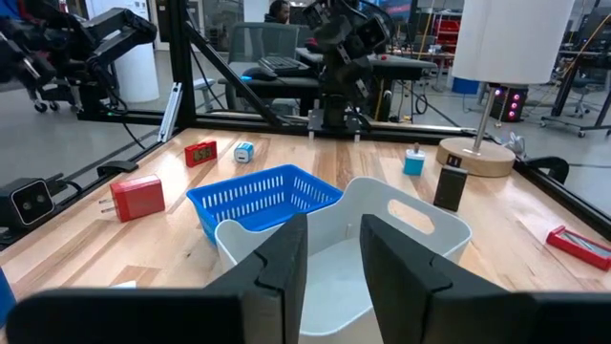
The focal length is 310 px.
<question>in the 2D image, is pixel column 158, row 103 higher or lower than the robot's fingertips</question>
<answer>Higher.</answer>
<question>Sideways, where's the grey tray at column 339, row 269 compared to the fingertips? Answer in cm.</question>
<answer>2.5 cm right.</answer>
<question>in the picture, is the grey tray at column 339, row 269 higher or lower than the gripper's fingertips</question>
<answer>Lower.</answer>
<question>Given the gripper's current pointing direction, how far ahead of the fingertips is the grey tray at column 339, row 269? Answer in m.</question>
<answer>0.178 m.</answer>
